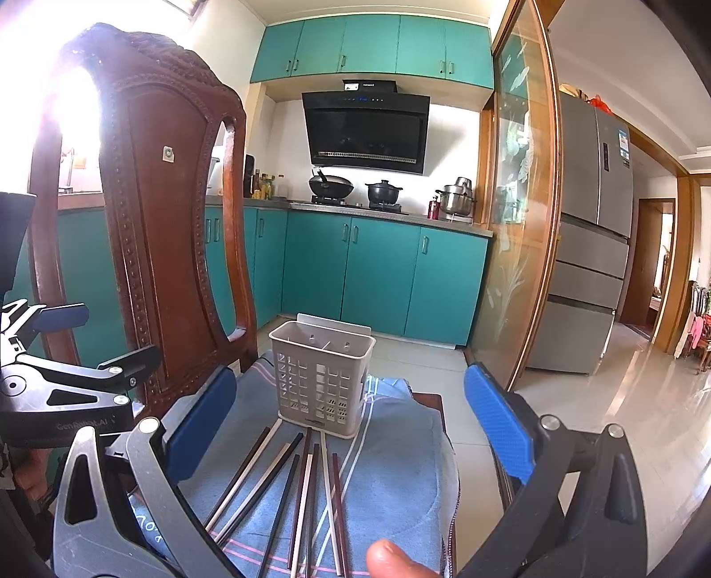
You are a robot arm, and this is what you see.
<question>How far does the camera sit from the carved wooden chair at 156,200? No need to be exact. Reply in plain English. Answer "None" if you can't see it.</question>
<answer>The carved wooden chair at 156,200 is at a depth of 29 centimeters.</answer>
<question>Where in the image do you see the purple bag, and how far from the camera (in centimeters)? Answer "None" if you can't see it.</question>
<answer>None</answer>
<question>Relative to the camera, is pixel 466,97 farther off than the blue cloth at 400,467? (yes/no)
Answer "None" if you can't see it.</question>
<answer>yes</answer>
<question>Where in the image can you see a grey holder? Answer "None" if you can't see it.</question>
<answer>322,375</answer>
